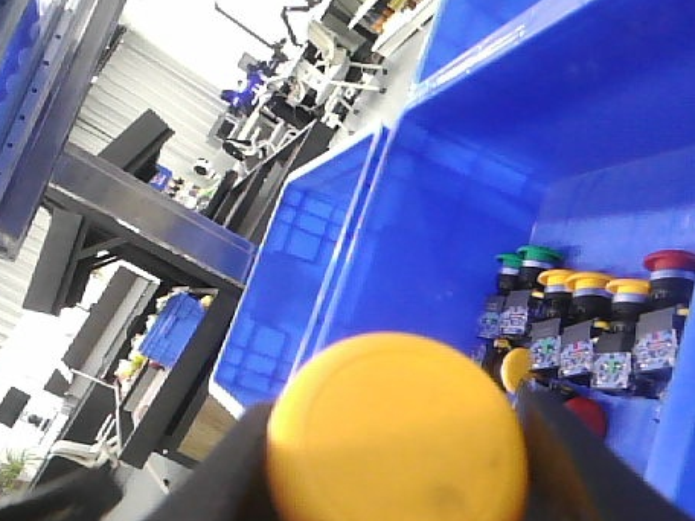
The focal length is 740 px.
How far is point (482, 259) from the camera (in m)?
0.670
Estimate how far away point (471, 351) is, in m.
0.661
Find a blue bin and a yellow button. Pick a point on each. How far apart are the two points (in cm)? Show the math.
Blue bin: pixel (272, 334), depth ≈ 107.5 cm
Yellow button: pixel (397, 456), depth ≈ 9.7 cm
Offset in the image plane ≈ 20.5 cm
Depth offset = 107.5 − 9.7 = 97.8 cm
Straight-line distance = √(offset in the image plane² + depth offset²) = √(20.5² + 97.8²) = 99.9 cm
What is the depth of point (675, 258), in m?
0.456
